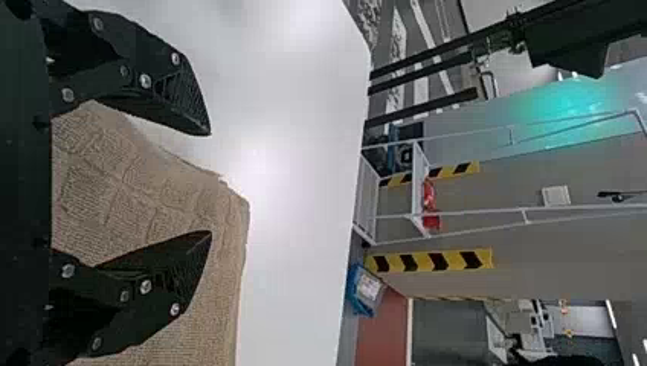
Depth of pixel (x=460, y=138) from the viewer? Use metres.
2.36
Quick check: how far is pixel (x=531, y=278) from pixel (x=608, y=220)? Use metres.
0.52
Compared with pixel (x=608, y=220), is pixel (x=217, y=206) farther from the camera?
no
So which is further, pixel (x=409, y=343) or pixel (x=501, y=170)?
pixel (x=409, y=343)
